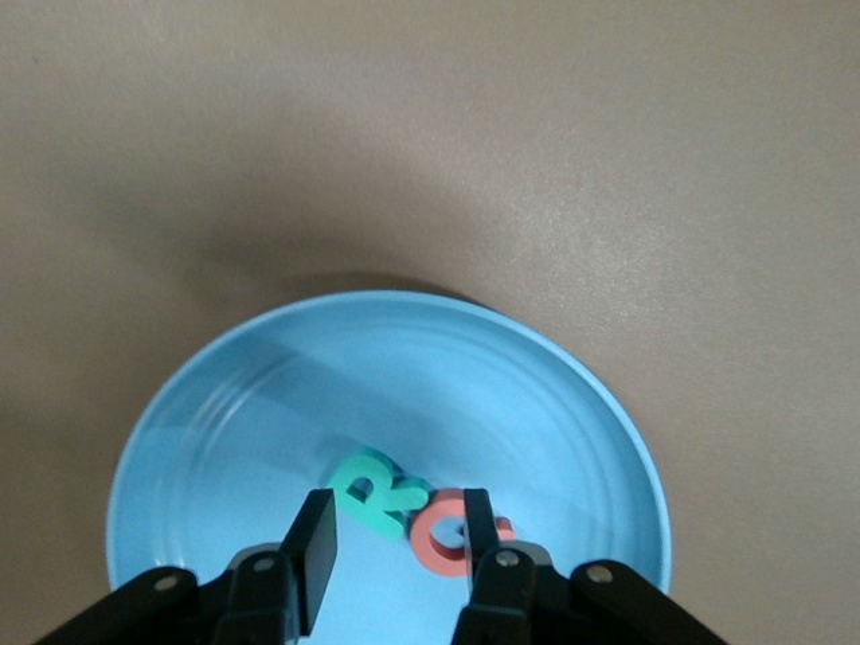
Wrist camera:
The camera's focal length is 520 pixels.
**Does aligning the hand with the blue plate @ <434, 382> involve moving right?**
yes

**How far above or below the gripper's pointing line does the blue plate @ <434, 382> sit in the in-hand camera?**
Looking through the wrist camera, the vertical separation between the gripper's forward line and the blue plate @ <434, 382> is 3.6 cm up.

**What forward advance puts the fingertips level with the blue plate @ <434, 382>?**
Ignoring sideways offset, the blue plate @ <434, 382> is ahead of the fingertips along the gripper's axis by 2.7 cm.

